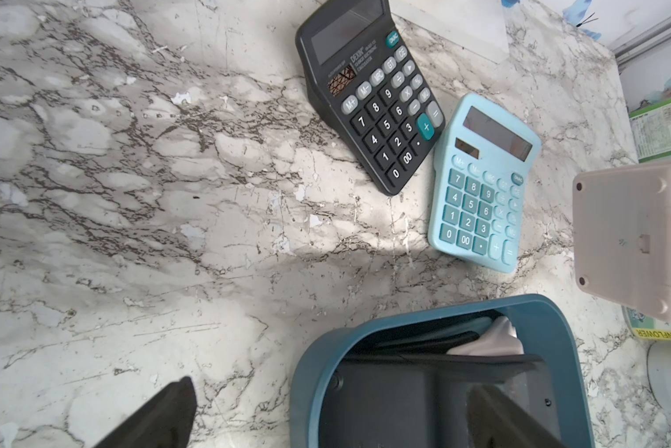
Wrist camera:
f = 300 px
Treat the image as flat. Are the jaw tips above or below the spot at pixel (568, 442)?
In the image, the jaw tips are above the spot at pixel (568, 442).

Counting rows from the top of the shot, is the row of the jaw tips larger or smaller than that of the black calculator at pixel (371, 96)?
The row number is larger for the jaw tips.

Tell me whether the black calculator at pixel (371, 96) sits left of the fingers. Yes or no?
no

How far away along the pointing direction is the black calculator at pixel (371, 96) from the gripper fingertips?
The remaining forward travel before the fingers are even with the black calculator at pixel (371, 96) is 21.1 centimetres.

